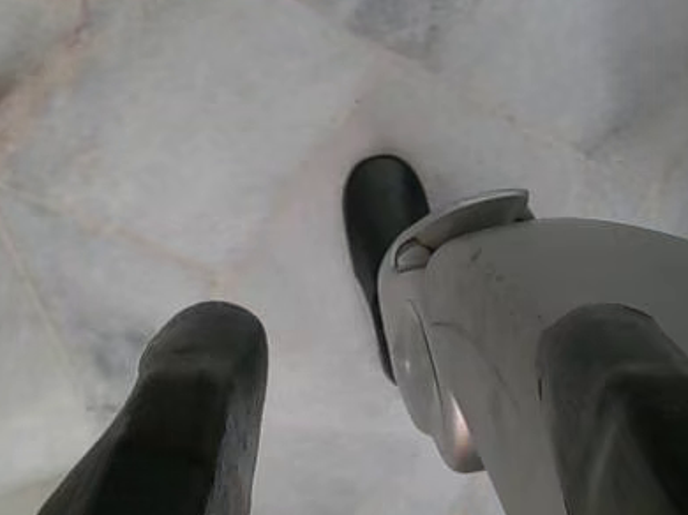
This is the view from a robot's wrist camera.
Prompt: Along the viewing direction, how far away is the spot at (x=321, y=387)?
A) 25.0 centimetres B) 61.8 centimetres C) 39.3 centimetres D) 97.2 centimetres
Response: B) 61.8 centimetres

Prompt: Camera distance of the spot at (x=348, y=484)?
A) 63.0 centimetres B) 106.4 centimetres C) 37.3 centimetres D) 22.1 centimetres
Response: A) 63.0 centimetres

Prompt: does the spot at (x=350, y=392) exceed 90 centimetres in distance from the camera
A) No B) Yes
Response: A) No

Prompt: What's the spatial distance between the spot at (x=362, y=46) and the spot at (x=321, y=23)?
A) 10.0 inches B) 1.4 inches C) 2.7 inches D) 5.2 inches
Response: B) 1.4 inches

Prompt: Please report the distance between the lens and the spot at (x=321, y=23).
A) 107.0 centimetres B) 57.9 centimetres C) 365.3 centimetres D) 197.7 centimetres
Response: B) 57.9 centimetres

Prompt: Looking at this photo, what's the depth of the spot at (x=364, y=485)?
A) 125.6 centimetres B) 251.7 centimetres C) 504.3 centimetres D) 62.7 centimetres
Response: D) 62.7 centimetres

